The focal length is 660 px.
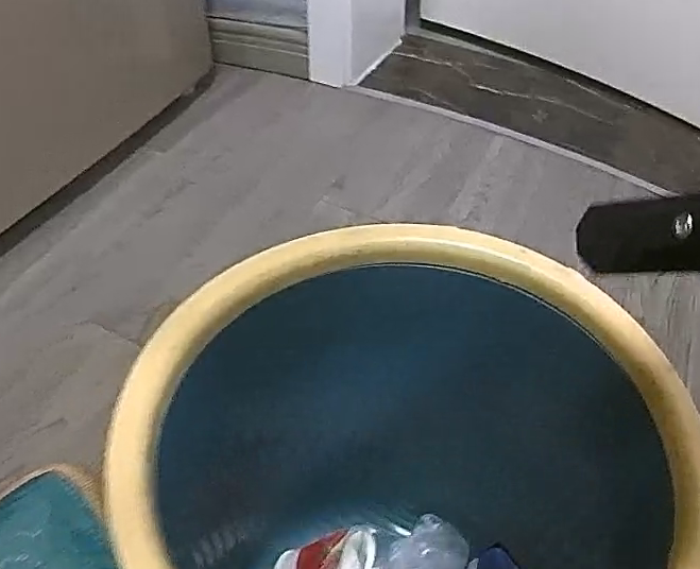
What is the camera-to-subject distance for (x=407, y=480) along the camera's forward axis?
1.502 ft

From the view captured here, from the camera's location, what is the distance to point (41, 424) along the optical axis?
54.8 centimetres

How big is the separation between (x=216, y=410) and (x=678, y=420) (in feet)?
0.737

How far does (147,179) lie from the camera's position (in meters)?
0.829

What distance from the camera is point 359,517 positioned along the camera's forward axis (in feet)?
1.578

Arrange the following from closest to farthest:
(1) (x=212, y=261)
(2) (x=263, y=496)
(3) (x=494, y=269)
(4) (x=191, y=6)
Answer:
1. (3) (x=494, y=269)
2. (2) (x=263, y=496)
3. (1) (x=212, y=261)
4. (4) (x=191, y=6)

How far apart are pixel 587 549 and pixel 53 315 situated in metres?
0.565

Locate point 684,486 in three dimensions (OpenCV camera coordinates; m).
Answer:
(0.150, 0.080, 0.250)

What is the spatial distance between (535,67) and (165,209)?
778mm

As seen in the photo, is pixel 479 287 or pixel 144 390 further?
pixel 479 287

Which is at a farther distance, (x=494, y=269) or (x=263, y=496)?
(x=263, y=496)

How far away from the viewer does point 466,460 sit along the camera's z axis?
0.425m

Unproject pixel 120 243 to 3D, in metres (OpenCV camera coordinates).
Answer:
(-0.267, -0.052, 0.737)

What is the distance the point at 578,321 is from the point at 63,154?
0.666 metres

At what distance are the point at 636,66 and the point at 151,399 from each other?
1130 mm

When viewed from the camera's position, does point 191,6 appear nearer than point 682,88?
Yes

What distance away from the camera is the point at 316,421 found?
1.291ft

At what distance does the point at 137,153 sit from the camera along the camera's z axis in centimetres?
87.7

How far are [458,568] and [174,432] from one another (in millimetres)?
269

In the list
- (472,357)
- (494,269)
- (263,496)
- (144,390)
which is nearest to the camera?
(144,390)

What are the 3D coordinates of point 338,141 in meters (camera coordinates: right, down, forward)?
(-0.012, -0.202, 0.913)

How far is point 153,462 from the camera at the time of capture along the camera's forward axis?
0.810 ft

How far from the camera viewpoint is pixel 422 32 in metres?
1.248
